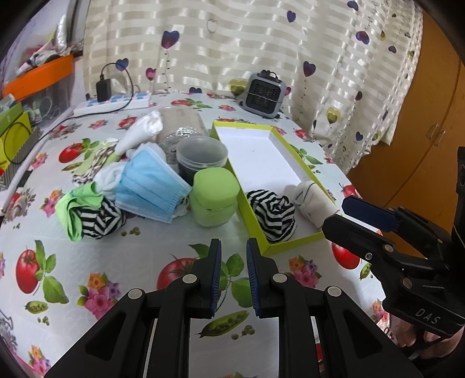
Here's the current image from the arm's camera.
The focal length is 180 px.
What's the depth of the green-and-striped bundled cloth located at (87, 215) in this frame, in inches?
Maybe 6.3in.
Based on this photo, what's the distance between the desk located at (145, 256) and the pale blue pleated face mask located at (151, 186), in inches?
Approximately 3.2in.
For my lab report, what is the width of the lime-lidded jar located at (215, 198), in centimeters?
Around 5.5cm, I'd say.
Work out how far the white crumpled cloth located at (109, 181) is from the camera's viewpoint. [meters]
I'd estimate 0.189m.
